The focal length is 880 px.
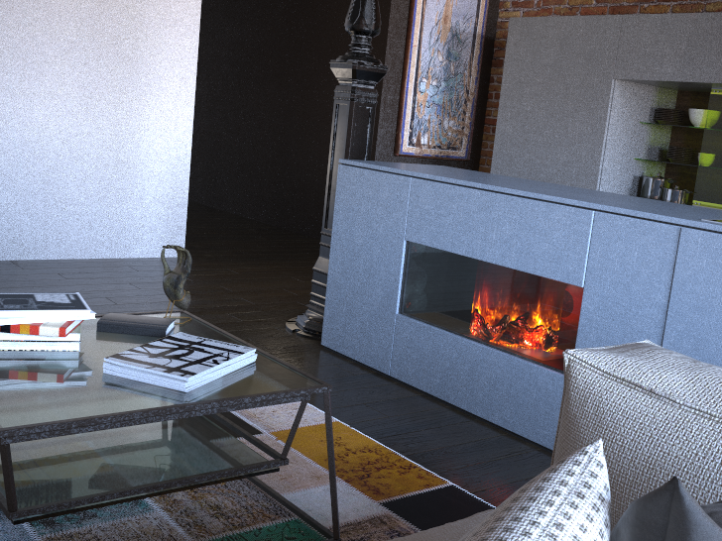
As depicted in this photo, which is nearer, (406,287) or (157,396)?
(157,396)

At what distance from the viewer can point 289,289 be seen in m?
5.10

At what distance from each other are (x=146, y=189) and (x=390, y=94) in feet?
6.67

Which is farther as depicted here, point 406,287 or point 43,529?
point 406,287

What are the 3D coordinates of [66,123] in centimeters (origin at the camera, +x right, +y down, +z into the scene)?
(-171, -86, 517)

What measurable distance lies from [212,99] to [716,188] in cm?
501

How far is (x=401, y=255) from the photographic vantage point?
11.4 ft

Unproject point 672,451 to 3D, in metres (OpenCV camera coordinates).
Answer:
(0.50, 0.29, 1.39)

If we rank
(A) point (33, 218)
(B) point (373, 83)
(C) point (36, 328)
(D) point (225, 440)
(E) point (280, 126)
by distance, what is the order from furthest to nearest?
(E) point (280, 126)
(A) point (33, 218)
(B) point (373, 83)
(D) point (225, 440)
(C) point (36, 328)

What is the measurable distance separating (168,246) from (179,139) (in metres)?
3.31

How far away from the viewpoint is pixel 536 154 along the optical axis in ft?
19.3

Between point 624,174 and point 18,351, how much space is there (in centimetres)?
442

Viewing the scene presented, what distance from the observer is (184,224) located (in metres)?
5.75

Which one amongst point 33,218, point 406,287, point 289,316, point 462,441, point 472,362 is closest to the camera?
point 462,441

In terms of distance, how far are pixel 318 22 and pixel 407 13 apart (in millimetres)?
923

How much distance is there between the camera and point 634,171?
5688 millimetres

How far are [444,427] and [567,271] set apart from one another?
0.70m

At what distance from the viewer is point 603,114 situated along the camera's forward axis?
5440 mm

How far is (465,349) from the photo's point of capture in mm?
3196

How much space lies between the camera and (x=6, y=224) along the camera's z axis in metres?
5.08

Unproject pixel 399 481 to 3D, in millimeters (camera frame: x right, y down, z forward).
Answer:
(111, 608, 2539)

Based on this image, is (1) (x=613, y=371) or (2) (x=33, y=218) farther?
(2) (x=33, y=218)

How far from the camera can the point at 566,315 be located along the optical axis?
2850 millimetres
